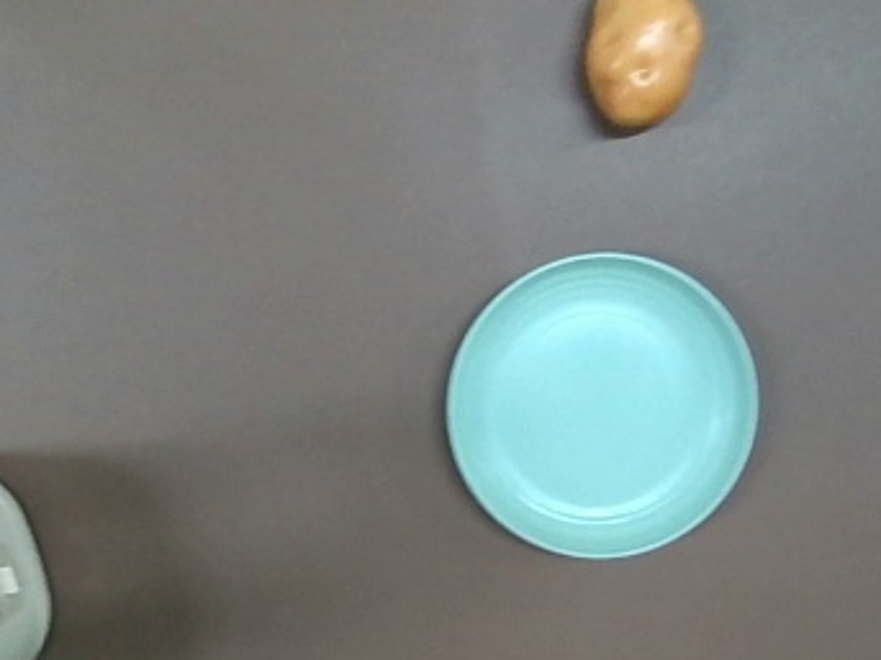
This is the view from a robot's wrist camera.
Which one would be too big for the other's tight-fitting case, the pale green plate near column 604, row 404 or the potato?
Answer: the pale green plate
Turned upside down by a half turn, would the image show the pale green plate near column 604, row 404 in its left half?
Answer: yes
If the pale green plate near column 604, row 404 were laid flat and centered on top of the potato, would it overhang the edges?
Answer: yes
